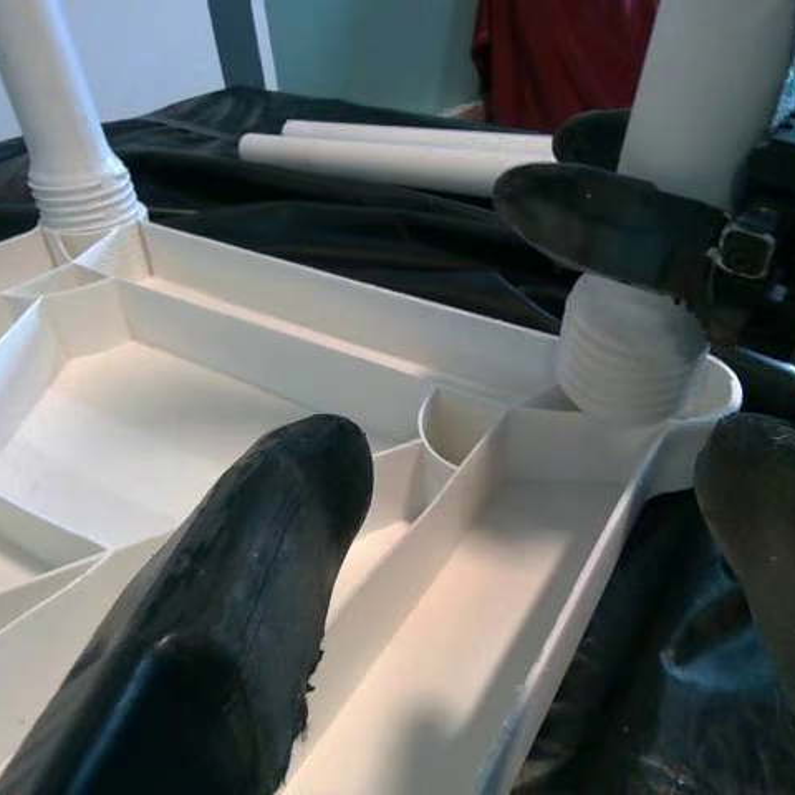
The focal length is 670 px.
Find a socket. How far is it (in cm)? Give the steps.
Location: (648, 393)
Opposite edges: (560, 336), (692, 374)
Size in pixels = √((692 - 560)² + (374 - 336)²) = 137 px
Actual size ≈ 4.2 cm
Distance = focal length · actual size / size in pixels = 670 · 4.2 / 137 = 20.5 cm
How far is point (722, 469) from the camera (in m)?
0.10
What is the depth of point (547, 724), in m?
0.19
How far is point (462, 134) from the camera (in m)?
0.50
